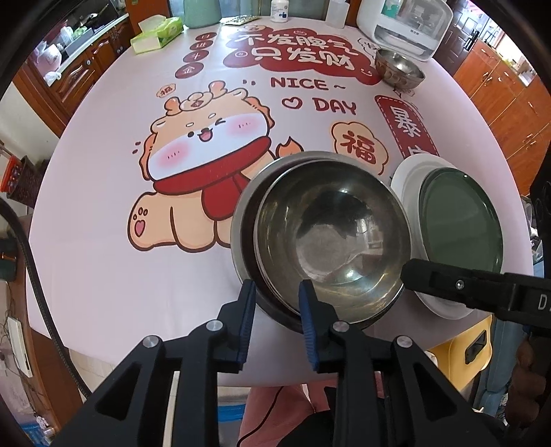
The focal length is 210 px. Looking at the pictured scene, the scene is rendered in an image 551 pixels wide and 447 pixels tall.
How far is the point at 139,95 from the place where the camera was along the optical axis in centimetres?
26.1

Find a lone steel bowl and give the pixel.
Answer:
(397, 67)

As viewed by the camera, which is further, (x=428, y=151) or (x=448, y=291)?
(x=428, y=151)

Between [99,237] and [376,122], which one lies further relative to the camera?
[376,122]

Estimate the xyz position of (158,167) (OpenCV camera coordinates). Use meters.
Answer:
(-0.139, -0.079, 0.220)

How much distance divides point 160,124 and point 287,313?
0.287m

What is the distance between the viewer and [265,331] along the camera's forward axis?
0.180 m

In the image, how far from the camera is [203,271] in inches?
7.54

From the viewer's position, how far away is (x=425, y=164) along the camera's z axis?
0.734 ft

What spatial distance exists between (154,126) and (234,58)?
20.9 centimetres

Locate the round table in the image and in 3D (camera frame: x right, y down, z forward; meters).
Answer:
(103, 240), at (-0.203, 0.009, 0.192)

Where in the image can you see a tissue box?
[157,31]

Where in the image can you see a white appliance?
[405,25]

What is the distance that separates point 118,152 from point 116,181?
0.052 metres

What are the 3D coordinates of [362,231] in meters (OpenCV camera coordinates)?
(0.072, -0.002, 0.163)

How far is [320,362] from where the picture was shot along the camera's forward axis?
0.065 meters

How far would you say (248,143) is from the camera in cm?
23.3

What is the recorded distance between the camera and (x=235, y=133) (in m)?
0.238

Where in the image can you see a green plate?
[461, 220]

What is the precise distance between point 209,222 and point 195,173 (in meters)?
0.063

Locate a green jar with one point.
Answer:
(201, 12)

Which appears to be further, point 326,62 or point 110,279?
point 326,62

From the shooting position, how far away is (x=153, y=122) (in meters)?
0.241
